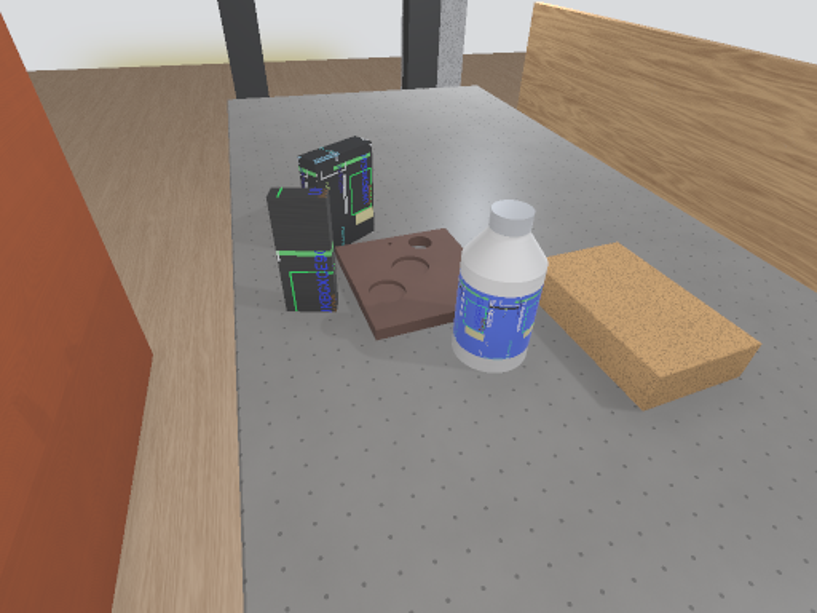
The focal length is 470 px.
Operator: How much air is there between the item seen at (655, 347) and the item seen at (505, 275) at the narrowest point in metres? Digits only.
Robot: 0.041
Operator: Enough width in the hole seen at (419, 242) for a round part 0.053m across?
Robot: Nope
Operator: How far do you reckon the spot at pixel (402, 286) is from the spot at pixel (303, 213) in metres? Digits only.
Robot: 0.123
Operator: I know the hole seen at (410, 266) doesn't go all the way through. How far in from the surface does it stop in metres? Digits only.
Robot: 0.005
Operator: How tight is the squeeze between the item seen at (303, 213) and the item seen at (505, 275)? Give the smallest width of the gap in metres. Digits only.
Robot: 0.110
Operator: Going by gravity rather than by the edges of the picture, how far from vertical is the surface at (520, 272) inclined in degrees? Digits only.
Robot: 36
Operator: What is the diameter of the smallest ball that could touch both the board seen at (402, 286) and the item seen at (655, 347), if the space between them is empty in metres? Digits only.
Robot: 0.032
